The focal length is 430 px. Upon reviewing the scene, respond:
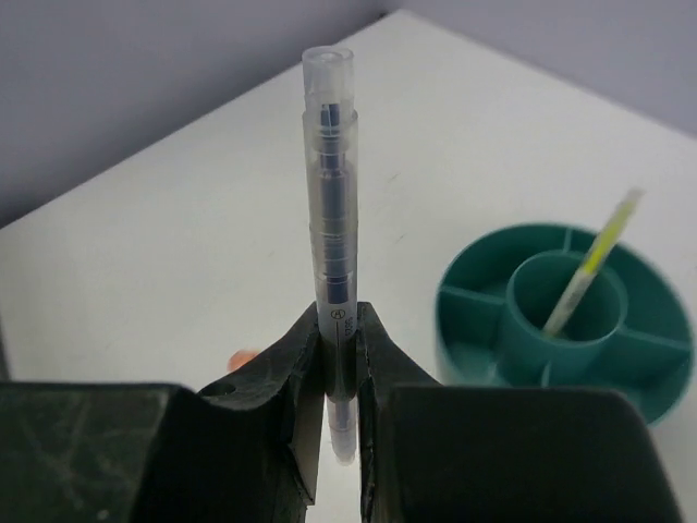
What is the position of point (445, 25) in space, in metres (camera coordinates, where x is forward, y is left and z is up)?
(0.644, -0.134, 0.353)

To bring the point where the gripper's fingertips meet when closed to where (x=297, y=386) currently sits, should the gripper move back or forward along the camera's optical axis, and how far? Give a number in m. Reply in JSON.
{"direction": "back", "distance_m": 0.068}

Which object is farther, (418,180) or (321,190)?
(418,180)

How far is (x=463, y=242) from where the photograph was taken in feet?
1.38

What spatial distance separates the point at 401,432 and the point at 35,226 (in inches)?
25.74

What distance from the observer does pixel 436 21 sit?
65.7cm

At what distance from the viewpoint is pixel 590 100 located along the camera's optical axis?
514 mm

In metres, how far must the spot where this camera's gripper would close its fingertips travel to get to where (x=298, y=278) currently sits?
0.28

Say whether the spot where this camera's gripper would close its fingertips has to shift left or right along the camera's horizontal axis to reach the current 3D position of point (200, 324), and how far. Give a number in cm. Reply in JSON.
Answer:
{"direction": "left", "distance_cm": 14.5}

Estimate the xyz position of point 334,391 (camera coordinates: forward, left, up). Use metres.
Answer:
(0.113, 0.006, -0.035)

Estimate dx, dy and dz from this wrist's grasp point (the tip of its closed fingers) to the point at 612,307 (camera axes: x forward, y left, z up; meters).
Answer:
(0.089, -0.149, -0.009)

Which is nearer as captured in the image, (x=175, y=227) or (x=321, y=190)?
(x=321, y=190)

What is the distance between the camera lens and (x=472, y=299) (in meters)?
0.28

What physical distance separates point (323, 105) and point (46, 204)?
688 mm

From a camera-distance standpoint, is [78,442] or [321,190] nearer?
[78,442]

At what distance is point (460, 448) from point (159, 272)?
0.48 metres

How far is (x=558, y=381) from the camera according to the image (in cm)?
25.7

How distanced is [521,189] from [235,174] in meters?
0.34

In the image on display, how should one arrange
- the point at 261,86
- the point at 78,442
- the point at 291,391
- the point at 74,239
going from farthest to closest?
the point at 261,86 > the point at 74,239 > the point at 291,391 > the point at 78,442

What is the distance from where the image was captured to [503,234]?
304 millimetres

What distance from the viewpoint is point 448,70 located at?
1.962 ft

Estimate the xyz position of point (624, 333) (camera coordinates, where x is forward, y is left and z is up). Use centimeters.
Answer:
(24.5, -15.4, -4.4)

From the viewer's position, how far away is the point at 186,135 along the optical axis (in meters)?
0.60

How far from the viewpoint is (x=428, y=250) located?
42.1 cm

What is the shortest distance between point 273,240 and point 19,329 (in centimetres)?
28.1

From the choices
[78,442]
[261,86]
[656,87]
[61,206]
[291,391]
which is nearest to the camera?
[78,442]

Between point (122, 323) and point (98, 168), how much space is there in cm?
30.9
